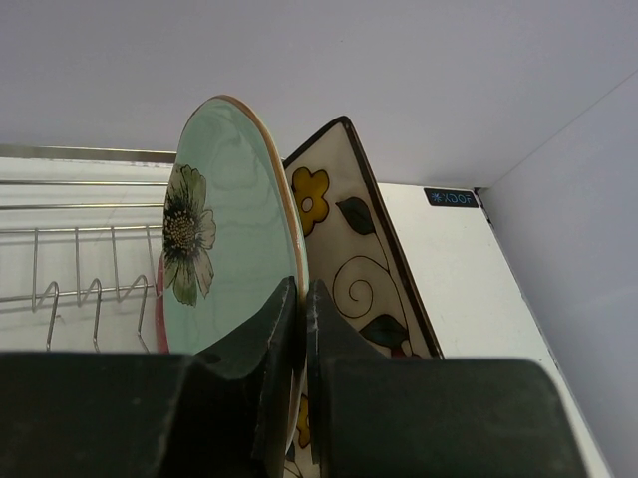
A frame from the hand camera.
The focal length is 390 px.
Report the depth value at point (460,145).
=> 55.8 centimetres
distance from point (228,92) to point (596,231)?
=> 52.1 centimetres
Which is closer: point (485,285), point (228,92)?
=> Point (228,92)
